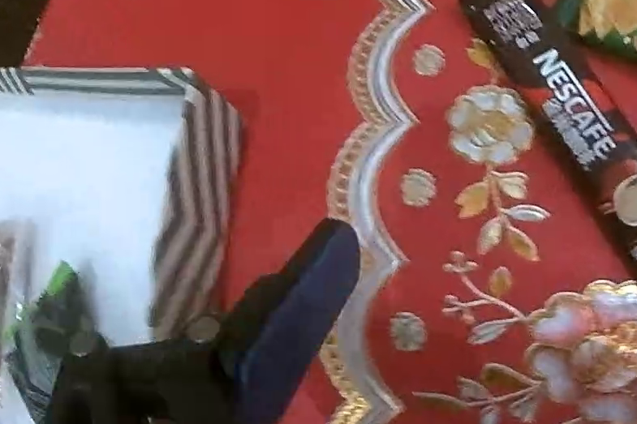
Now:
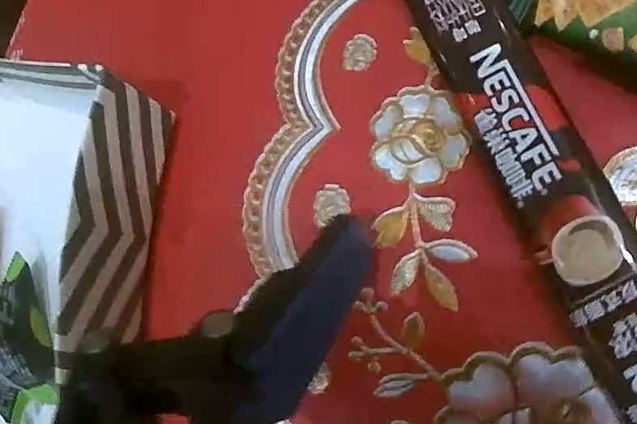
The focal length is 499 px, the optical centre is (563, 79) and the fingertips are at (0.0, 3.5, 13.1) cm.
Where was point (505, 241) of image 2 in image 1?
[572, 200]
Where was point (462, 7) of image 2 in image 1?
[521, 21]
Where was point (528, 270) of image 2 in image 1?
[593, 221]
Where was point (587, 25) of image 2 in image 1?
[622, 34]
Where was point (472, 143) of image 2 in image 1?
[537, 127]
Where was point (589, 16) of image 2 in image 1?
[623, 27]
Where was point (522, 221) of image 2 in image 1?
[587, 182]
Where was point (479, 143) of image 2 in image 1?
[547, 126]
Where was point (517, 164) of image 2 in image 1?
[581, 138]
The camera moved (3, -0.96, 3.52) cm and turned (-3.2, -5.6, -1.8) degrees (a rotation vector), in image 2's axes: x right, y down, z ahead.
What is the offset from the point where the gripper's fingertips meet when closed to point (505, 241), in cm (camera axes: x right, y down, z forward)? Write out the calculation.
In image 1: (572, 200)
Lens distortion: small
With the camera's turn undone = (572, 200) rotated by (3.2, 5.6, 1.8) degrees = (617, 172)
Disparity in x = 617 - 505 = 112 px
Pixels from centre = 617 - 563 = 54 px
Depth = (focal length * move right - pixels from centre * move ahead) / disparity = (499 * 3 - 54 * 3.52) / 112 = (1497 - 190.08) / 112 = 1306.92 / 112 = 11.7 cm
Right of the camera ≈ -1.4 cm
Down from the camera ≈ 4.0 cm
From the fingertips = (right, down, depth) - fingertips = (-1.4, 4.0, 11.7) - (0.0, 3.5, 13.1) = (-1.4, 0.5, -1.4) cm
Between the fingers? yes
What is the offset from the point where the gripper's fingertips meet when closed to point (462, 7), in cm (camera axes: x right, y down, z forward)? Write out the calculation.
In image 1: (521, 21)
Lens distortion: small
With the camera's turn undone = (521, 21) rotated by (3.2, 5.6, 1.8) degrees = (572, -8)
Disparity in x = 572 - 462 = 110 px
Pixels from centre = 572 - 563 = 9 px
Depth = (focal length * move right - pixels from centre * move ahead) / disparity = (499 * 3 - 9 * 3.52) / 110 = (1497 - 31.68) / 110 = 1465.32 / 110 = 13.3 cm
Right of the camera = (x - centre x) * depth / focal length = (462 - 563) * 13.3 / 499 = -2.7 cm
Down from the camera = (y - centre y) * depth / focal length = (7 - 79) * 13.3 / 499 = -1.9 cm
From the fingertips = (right, down, depth) - fingertips = (-2.7, -1.9, 13.3) - (0.0, 3.5, 13.1) = (-2.7, -5.4, 0.2) cm
Between the fingers? no
